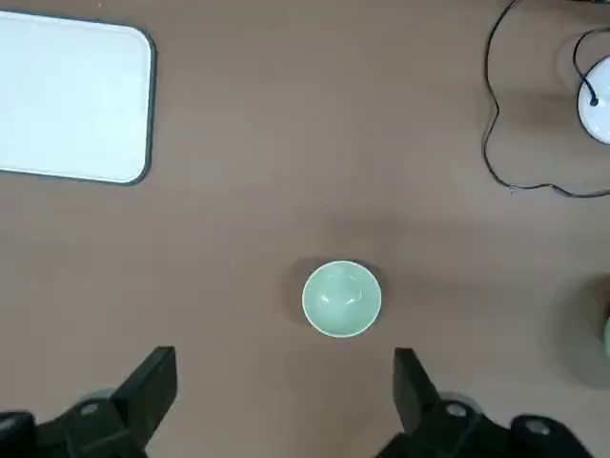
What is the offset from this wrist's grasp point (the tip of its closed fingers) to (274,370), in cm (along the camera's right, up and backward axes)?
(-4.6, -18.4, -47.8)

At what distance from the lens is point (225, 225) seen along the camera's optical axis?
605 millimetres

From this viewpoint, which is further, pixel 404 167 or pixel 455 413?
pixel 404 167

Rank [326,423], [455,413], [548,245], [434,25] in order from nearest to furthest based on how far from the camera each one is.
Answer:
1. [455,413]
2. [434,25]
3. [548,245]
4. [326,423]

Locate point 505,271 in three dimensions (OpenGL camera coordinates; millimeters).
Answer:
(329, -62, -609)

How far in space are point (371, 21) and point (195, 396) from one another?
681 mm

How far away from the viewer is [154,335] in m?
0.629

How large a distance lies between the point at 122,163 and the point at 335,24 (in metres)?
0.399

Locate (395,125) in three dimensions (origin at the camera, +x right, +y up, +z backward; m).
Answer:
(0.140, 0.172, -0.583)

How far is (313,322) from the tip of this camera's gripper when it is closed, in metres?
0.428

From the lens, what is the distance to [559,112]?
0.578m

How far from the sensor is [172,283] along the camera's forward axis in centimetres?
61.8

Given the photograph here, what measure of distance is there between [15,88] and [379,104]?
0.572 meters

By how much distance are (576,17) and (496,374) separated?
0.581 meters

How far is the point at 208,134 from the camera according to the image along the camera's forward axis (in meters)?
0.588

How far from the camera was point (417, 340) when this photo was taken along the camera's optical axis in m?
0.625

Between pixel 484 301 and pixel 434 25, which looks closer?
pixel 434 25

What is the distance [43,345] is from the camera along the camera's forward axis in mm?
633

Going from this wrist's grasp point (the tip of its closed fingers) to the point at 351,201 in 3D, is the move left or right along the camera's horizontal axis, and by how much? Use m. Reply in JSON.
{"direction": "right", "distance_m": 0.080}

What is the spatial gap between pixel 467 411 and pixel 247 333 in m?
0.565

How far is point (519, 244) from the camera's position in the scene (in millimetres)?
603

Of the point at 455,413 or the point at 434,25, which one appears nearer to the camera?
the point at 455,413

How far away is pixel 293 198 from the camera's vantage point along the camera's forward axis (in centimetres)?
59.9

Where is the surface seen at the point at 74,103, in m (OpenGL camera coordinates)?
(-0.366, 0.206, -0.578)

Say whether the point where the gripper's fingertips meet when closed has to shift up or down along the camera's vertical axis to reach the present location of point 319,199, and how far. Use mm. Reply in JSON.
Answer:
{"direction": "up", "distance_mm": 106}

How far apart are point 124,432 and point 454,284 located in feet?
1.984

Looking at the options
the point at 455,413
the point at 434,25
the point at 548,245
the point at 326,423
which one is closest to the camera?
the point at 455,413
